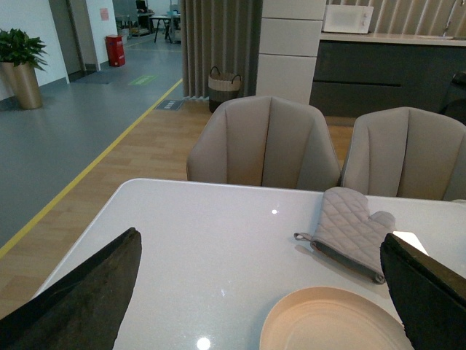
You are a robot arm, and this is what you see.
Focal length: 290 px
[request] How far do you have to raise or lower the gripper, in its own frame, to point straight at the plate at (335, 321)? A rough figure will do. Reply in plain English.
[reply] Roughly 34 cm down.
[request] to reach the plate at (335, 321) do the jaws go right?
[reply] Yes.
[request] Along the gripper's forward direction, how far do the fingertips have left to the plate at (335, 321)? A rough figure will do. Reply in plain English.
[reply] About 20 cm, forward only.
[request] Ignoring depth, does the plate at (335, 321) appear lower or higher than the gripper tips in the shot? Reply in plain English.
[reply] The plate at (335, 321) is lower in the shot.
